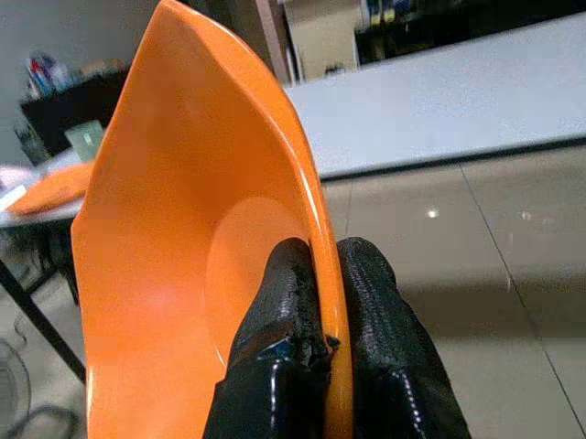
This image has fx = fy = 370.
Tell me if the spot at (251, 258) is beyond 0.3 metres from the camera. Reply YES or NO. NO
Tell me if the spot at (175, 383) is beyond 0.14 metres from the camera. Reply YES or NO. YES
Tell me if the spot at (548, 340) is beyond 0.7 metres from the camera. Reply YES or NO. YES
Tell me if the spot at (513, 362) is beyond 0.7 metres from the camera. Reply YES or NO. YES
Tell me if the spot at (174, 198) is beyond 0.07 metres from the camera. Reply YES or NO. YES
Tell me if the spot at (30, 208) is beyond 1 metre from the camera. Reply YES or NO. NO
